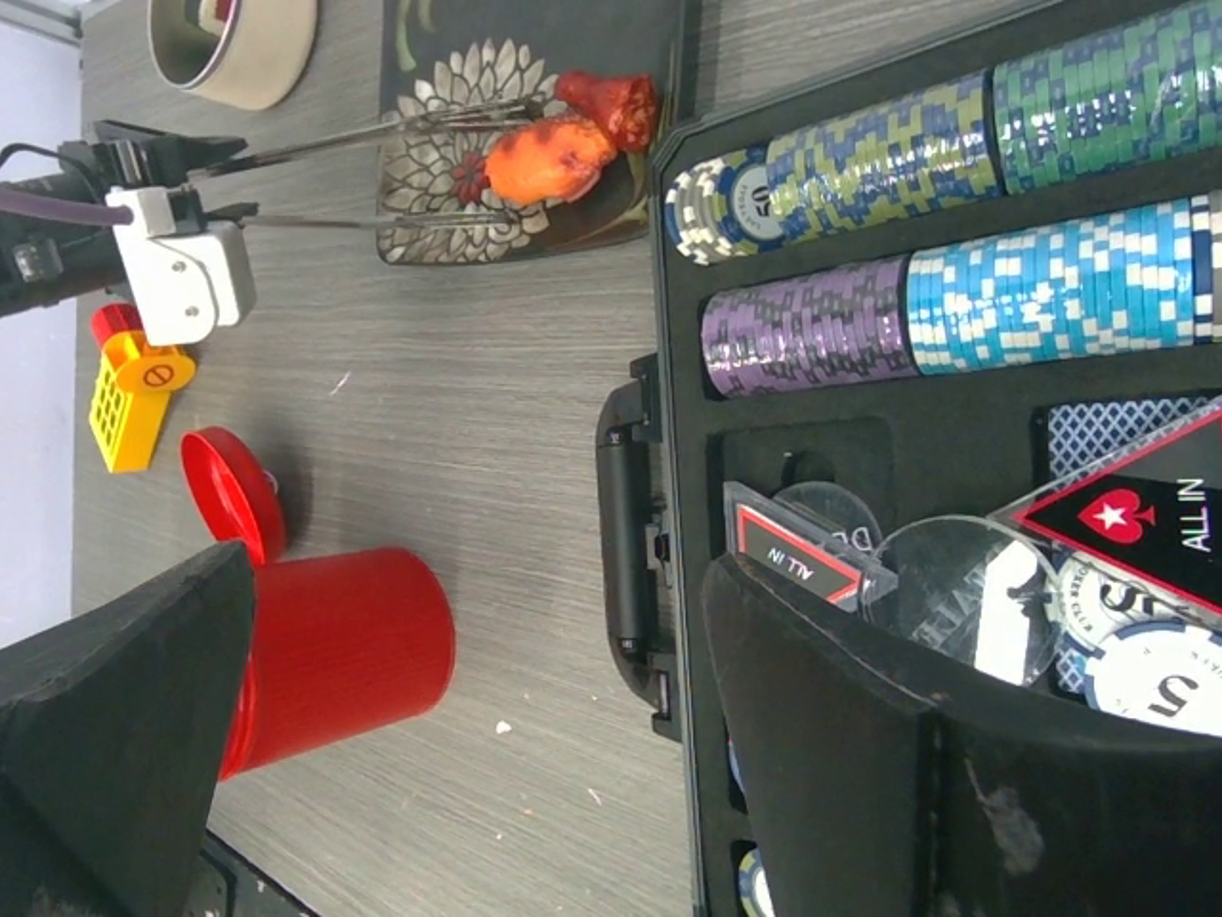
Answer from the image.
Operator: Which object has the greater depth, the orange food near (550, 157) or the flowered plate near (476, 52)?
Robot: flowered plate
Operator: How wide must the gripper open to fit around the orange food near (550, 157)? (Unit: m) Digits only.
Robot: 0.04
